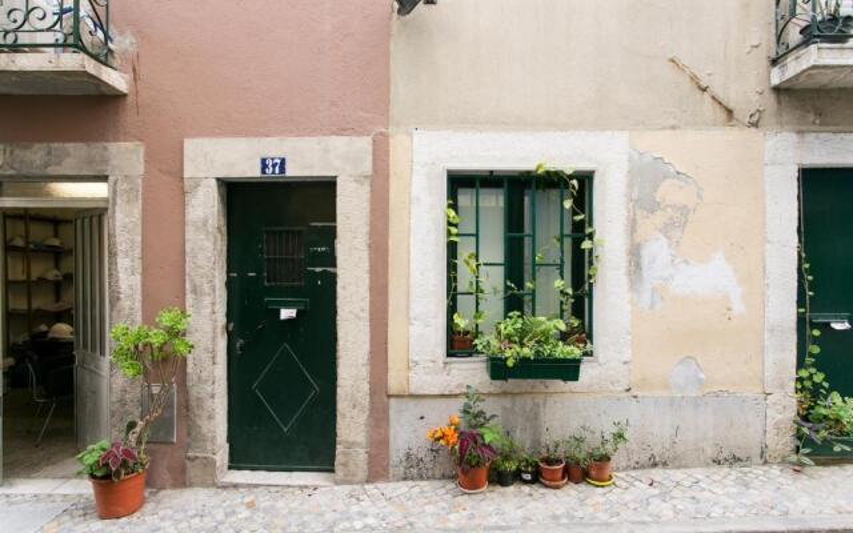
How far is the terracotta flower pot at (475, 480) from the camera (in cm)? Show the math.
Endpoints: (456, 478), (488, 478)
Actual size ≈ 26.2 cm
Size in pixels = 488 − 456 = 32 px
Focal length ≈ 490 px
Distance from the camera = focal length × actual size / size in pixels = 490 × 26.2 / 32 = 401.2 cm
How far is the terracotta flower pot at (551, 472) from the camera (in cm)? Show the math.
Endpoints: (538, 471), (565, 471)
Actual size ≈ 22.2 cm
Size in pixels = 565 − 538 = 27 px
Distance from the camera = focal length × actual size / size in pixels = 490 × 22.2 / 27 = 402.9 cm
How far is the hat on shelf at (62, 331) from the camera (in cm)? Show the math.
Endpoints: (48, 332), (74, 331)
Actual size ≈ 39.2 cm
Size in pixels = √((74 − 48)² + (332 − 331)²) = 26 px
Distance from the camera = focal length × actual size / size in pixels = 490 × 39.2 / 26 = 738.8 cm
